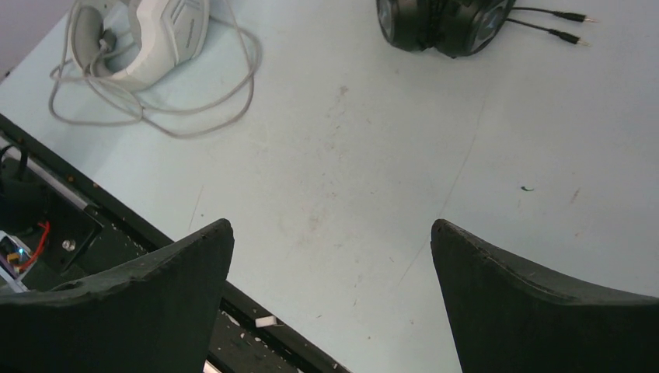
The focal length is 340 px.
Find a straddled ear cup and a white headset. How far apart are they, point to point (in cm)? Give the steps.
Straddled ear cup: pixel (88, 19), depth ≈ 47.6 cm
White headset: pixel (168, 22), depth ≈ 40.4 cm
Gap across the image ≈ 15.7 cm
Depth gap = 47.6 - 40.4 = 7.2 cm
Distance = √(gap across the image² + depth gap²) = √(15.7² + 7.2²) = 17.3 cm
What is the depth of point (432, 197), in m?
0.365
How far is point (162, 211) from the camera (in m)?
0.411
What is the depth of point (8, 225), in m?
0.385
